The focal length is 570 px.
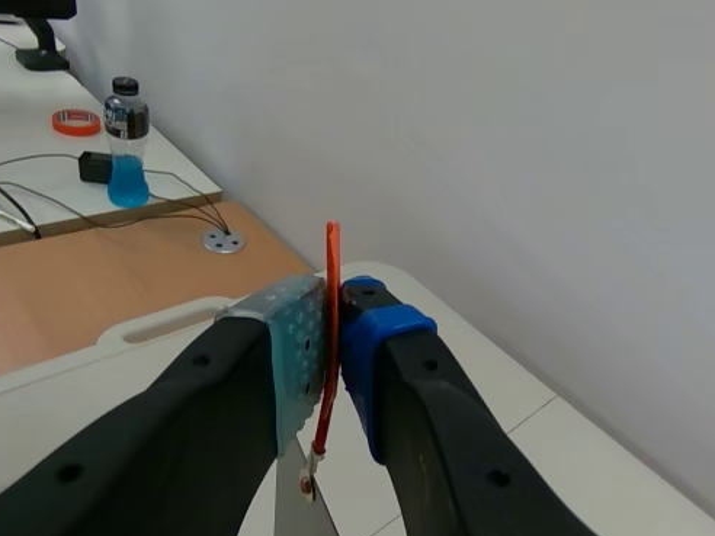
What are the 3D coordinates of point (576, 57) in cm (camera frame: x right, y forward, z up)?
(22.8, 58.4, 22.0)

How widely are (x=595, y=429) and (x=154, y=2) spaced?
44.94 inches

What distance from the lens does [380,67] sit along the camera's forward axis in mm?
786

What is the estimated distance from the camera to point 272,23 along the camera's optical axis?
927 mm

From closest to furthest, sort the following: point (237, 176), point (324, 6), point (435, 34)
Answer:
1. point (435, 34)
2. point (324, 6)
3. point (237, 176)

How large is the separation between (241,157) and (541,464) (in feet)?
2.67

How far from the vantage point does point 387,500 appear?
1.444 feet

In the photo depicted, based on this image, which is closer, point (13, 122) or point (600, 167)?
point (600, 167)

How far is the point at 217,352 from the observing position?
0.09 metres

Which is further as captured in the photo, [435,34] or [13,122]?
[13,122]

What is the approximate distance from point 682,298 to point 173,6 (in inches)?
40.94

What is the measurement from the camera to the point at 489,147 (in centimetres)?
69.2

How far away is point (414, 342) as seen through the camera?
98 mm

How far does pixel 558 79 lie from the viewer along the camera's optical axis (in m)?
0.60

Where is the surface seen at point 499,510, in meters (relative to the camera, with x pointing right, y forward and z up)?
(0.015, 0.059, -0.026)

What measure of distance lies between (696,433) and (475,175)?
1.287ft

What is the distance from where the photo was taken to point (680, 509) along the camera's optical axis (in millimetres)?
488
